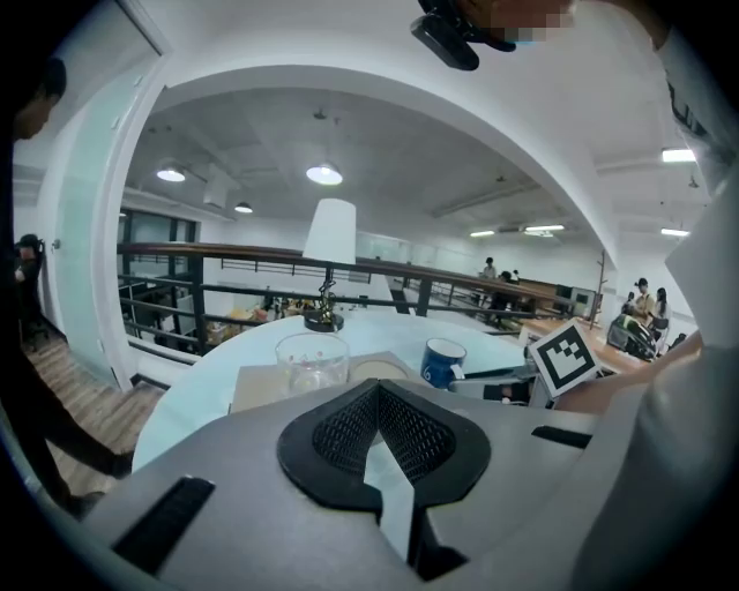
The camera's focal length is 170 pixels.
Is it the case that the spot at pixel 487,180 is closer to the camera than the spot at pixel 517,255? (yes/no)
Yes
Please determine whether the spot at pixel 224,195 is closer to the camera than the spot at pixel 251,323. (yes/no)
No
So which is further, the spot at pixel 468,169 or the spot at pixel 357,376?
The spot at pixel 468,169
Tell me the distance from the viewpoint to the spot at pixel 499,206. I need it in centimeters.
410 centimeters
